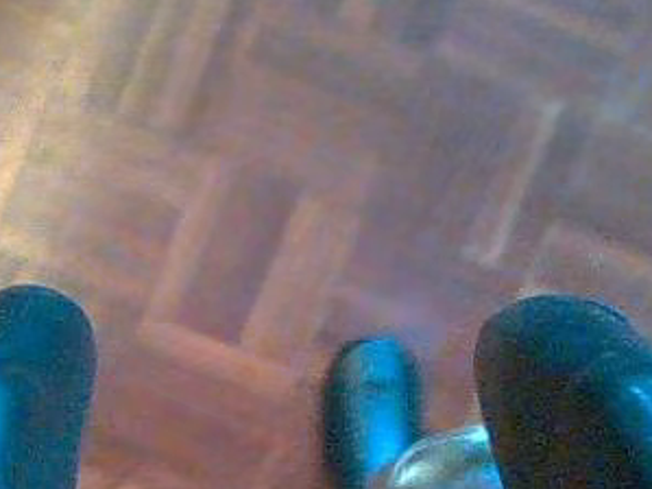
Find the depth of the surface at <552, 201>.
Answer: 68.0 cm
the depth at the surface at <493, 271>?
Answer: 67.7 cm
Is the surface at <626, 452> farther from the camera than the surface at <448, 293>?
Answer: No
Straight-line distance, the surface at <493, 271> to the surface at <598, 70>?
Answer: 16.6 cm
Along the viewing direction, how far away is the surface at <598, 70>?
Answer: 68.5 cm
What's the distance to the surface at <328, 289> from the camera position?
Answer: 67.1 cm
Depth of the surface at <393, 68> from the viewer?
Answer: 67.7 cm
